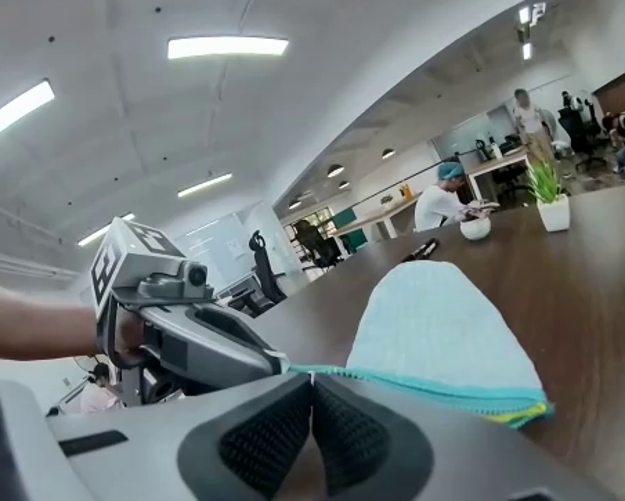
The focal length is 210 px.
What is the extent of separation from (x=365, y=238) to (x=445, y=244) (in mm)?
3560

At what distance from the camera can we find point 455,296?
0.626 feet

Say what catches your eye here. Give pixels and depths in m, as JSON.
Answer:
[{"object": "light blue pouch", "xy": [439, 325], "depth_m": 0.173}]

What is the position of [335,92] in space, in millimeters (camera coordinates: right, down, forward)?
(343, -2440, 2837)

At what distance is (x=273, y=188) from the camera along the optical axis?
18.036ft

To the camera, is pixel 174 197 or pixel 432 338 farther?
pixel 174 197

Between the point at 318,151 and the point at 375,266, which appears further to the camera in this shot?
the point at 318,151

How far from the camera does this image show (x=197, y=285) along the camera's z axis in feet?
0.592

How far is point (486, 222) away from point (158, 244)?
1.689 ft

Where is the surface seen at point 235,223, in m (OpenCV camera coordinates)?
(-1.996, -0.725, 5.283)

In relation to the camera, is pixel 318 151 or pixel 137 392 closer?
pixel 137 392

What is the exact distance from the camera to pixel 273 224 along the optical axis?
19.247 feet

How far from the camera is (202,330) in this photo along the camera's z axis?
125 mm

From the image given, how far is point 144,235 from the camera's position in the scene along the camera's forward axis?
166 mm

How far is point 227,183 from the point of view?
5349 mm

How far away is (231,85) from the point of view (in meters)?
2.759

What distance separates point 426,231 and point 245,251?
5087 mm

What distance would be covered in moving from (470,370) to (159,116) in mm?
4081
